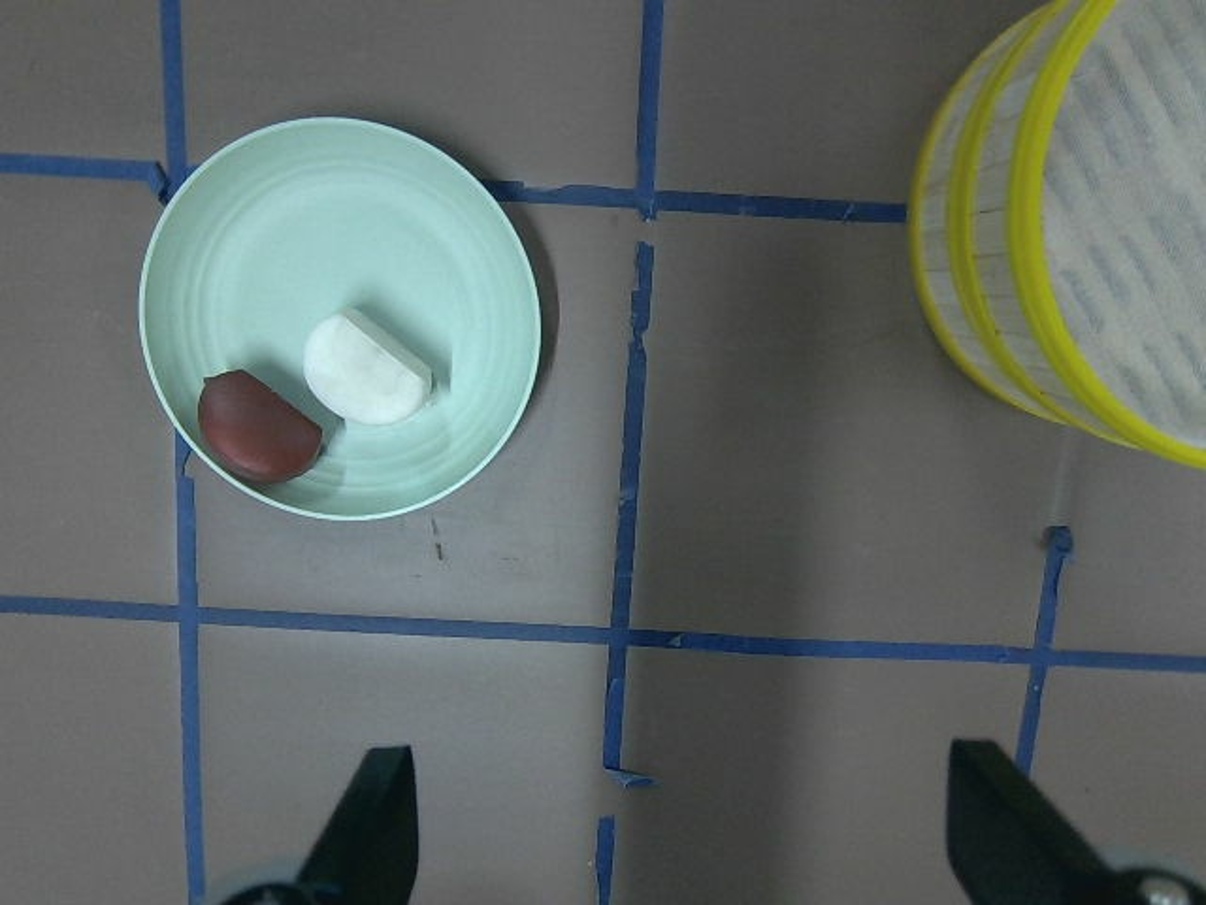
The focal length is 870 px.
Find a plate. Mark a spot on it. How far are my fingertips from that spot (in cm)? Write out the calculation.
Where the fingertips would meet: at (675, 769), depth ≈ 16.0 cm
Plate: at (338, 210), depth ≈ 44.6 cm
Forward = object depth − fingertip depth = 44.6 − 16.0 = 28.6 cm
Right of the fingertips ≈ -15.0 cm
Down from the fingertips ≈ -18.3 cm
Distance = √(forward² + right² + down²) = √(28.6² + (-15.0)² + (-18.3)²) = 37.1 cm
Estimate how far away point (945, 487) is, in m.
0.478
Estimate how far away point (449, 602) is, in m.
0.488
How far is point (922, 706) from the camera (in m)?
0.500
